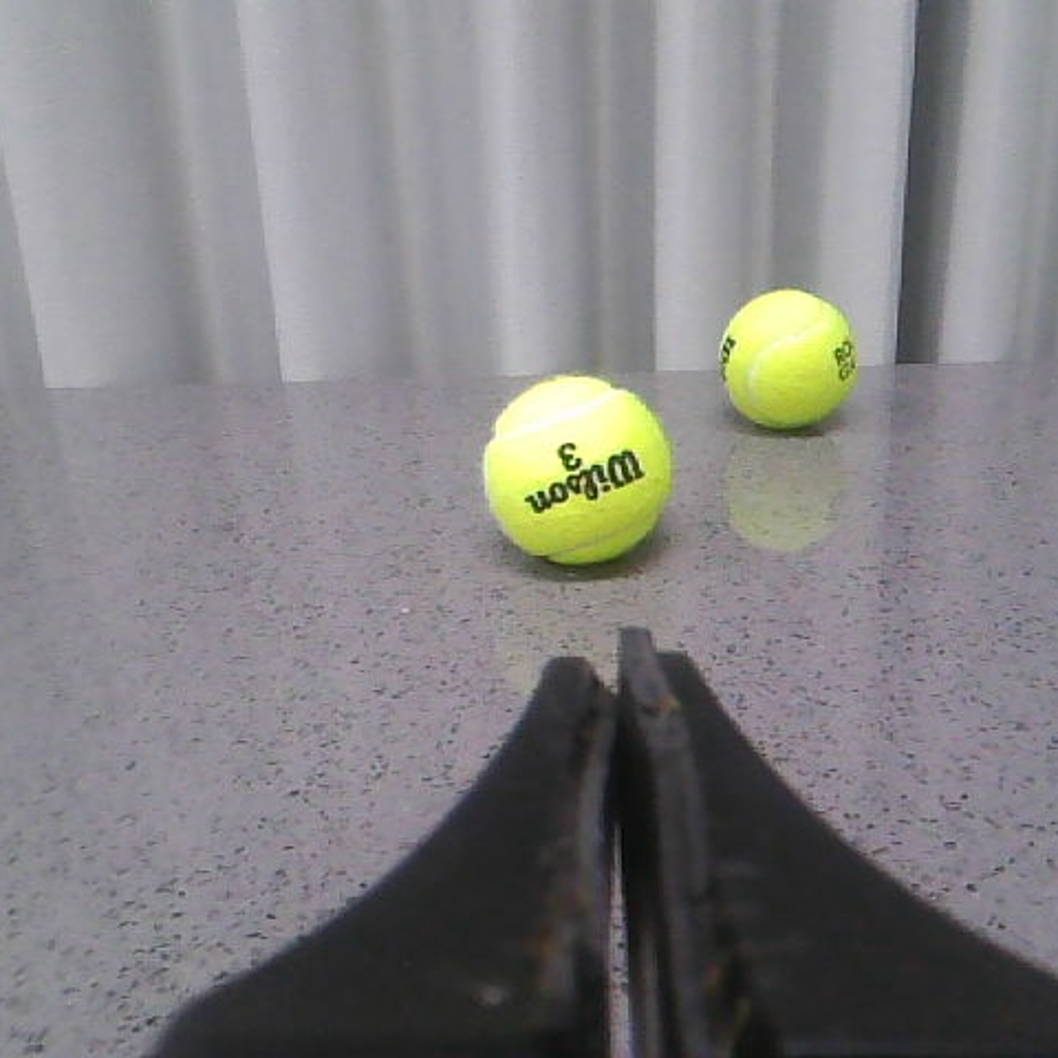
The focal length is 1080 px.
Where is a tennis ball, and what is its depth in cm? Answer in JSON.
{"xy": [578, 461], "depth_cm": 36.4}
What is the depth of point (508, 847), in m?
0.078
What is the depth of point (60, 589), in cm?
39.2
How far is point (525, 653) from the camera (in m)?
0.336
